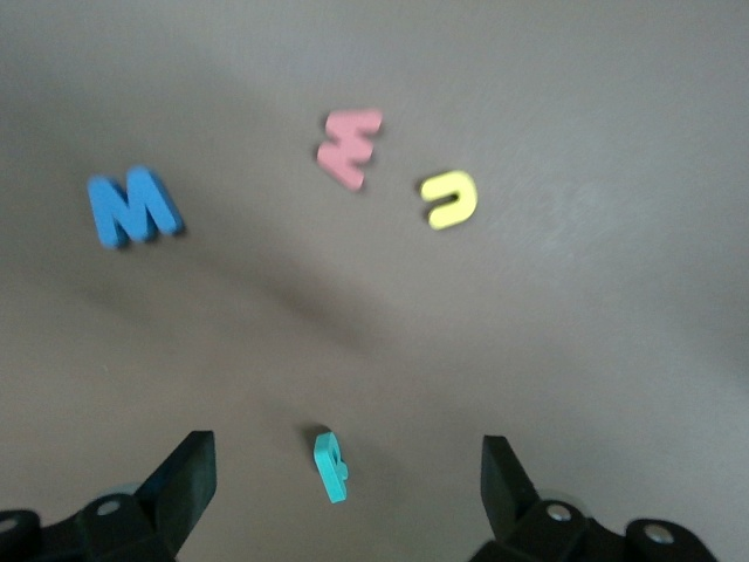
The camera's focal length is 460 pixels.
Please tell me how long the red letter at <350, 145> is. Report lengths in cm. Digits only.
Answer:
3.2
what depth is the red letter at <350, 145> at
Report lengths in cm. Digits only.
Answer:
20.7
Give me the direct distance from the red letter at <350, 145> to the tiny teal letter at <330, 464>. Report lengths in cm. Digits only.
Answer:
16.2
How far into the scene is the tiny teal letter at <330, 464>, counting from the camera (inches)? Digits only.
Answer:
9.4
